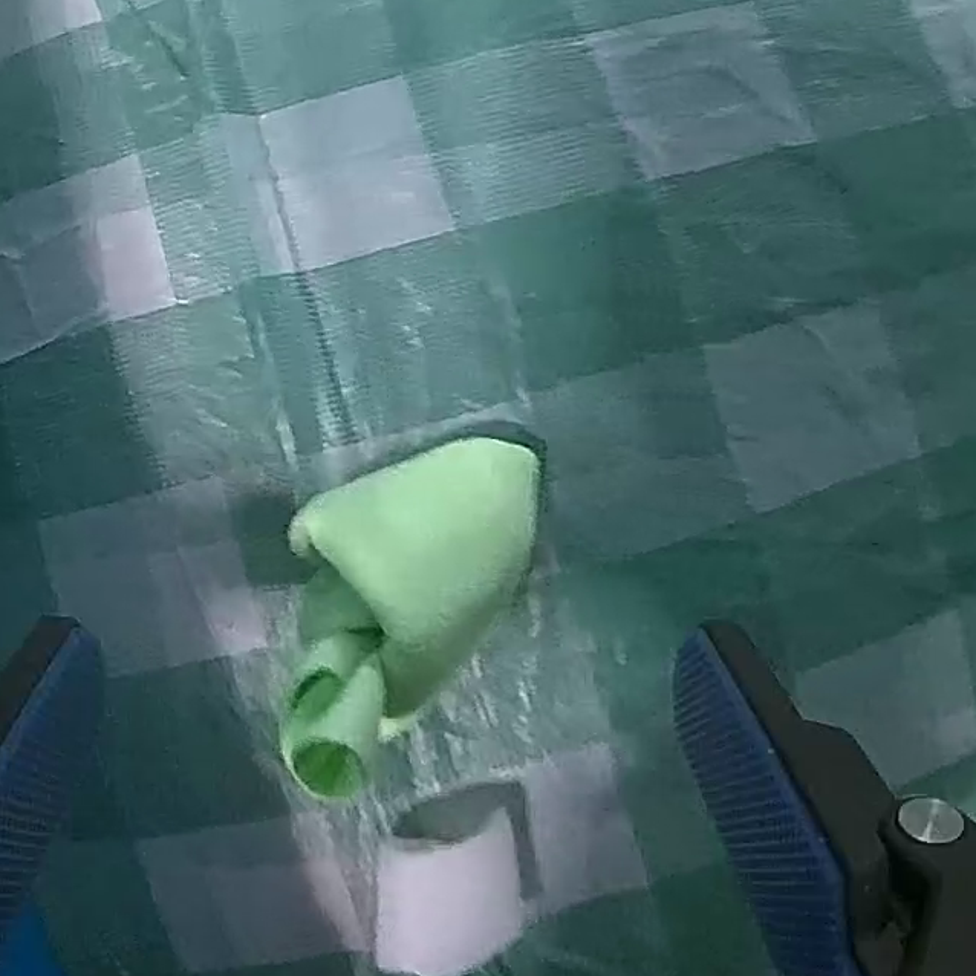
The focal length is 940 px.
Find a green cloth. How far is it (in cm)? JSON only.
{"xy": [427, 540], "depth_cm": 12.7}
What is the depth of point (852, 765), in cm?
7.7
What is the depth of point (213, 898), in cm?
14.9
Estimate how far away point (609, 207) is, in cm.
15.7
